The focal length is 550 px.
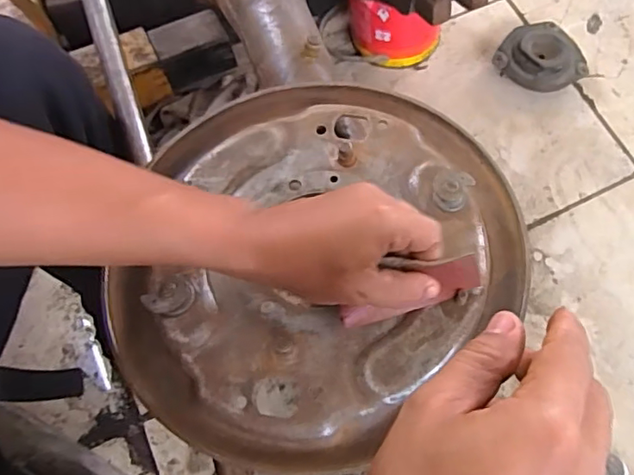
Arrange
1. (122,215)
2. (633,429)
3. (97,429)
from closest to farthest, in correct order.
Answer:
(122,215) → (633,429) → (97,429)

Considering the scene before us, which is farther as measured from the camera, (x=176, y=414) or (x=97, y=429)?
(x=97, y=429)

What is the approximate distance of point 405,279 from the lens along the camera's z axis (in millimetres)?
355

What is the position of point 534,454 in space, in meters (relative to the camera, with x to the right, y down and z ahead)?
(0.070, 0.071, 0.170)

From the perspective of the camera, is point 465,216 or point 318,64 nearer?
point 465,216

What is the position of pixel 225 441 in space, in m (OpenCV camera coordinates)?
(-0.058, 0.134, 0.371)

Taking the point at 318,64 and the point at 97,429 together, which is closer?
the point at 318,64

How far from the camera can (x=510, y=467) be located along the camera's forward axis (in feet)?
0.555

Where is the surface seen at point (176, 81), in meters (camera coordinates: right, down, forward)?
(-0.186, -0.212, 0.782)

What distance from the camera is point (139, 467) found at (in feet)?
2.336

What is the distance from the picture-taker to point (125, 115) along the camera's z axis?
49.5 centimetres

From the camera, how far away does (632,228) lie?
76.8cm

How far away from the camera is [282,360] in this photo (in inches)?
14.83

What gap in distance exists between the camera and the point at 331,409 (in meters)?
0.361

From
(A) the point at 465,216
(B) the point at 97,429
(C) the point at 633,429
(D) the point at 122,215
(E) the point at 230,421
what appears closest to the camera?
(D) the point at 122,215

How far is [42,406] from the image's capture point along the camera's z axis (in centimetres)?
74.6

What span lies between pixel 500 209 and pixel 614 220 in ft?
1.515

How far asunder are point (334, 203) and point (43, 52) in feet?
0.778

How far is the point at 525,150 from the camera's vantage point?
0.834 m

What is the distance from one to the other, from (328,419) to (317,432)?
0.40 inches

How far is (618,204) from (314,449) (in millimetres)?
652

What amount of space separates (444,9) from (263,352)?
514mm

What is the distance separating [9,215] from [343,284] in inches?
7.19
